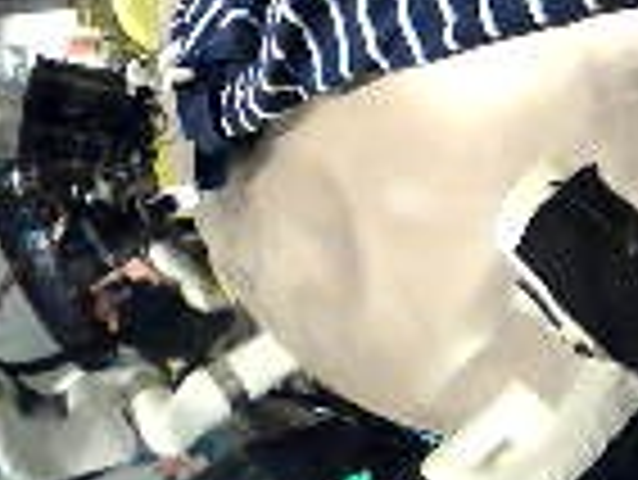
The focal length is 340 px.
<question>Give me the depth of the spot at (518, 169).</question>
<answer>175 mm</answer>
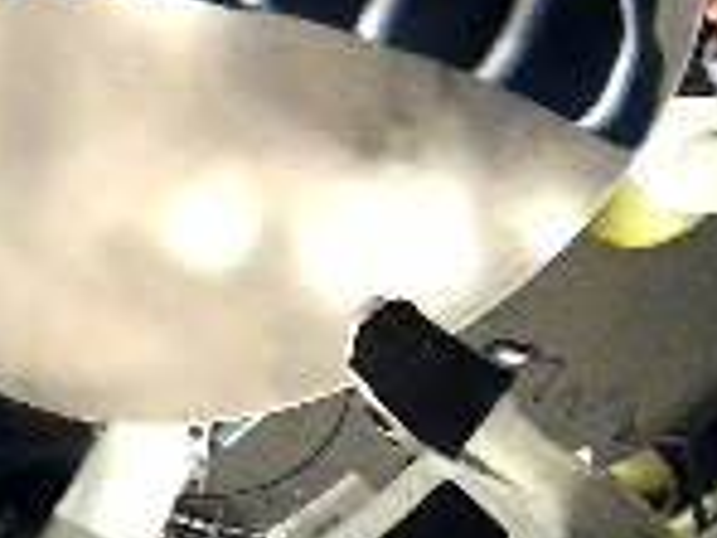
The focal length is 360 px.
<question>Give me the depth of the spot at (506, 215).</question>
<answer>114 mm</answer>
